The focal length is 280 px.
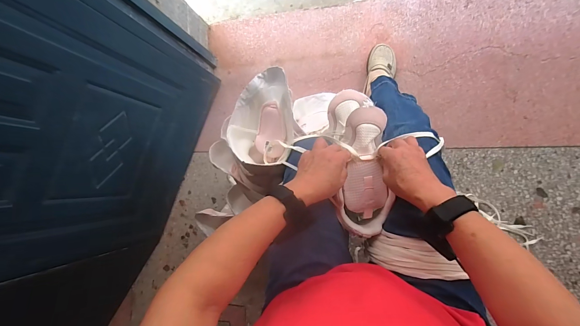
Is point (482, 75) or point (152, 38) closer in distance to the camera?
point (152, 38)

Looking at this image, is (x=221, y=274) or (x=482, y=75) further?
(x=482, y=75)

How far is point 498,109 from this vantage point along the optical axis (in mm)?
826

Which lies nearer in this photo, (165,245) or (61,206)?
(61,206)

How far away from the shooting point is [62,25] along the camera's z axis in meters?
0.54

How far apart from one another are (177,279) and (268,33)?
956 mm

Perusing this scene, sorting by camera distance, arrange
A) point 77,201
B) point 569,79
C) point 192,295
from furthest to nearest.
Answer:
point 569,79
point 77,201
point 192,295

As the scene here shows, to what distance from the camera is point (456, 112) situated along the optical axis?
0.84 metres

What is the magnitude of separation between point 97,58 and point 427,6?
0.97m

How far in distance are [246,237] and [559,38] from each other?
3.551 feet

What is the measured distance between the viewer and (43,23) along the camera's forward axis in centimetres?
50.7

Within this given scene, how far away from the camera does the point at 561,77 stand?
31.87 inches

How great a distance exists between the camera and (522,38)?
836mm

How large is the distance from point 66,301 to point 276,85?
0.94m

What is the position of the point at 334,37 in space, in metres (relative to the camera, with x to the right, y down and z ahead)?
(0.156, -0.439, 0.967)

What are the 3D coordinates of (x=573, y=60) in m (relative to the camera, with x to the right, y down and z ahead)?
(0.830, -0.299, 0.810)

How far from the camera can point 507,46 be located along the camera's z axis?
840 mm

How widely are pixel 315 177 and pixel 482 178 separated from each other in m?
0.68

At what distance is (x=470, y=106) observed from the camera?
839mm

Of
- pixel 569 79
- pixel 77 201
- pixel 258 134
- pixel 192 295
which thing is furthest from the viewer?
pixel 569 79

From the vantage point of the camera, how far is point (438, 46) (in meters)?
0.88

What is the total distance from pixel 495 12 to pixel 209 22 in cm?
101.2

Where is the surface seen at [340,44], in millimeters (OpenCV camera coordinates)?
(174, -409, 956)
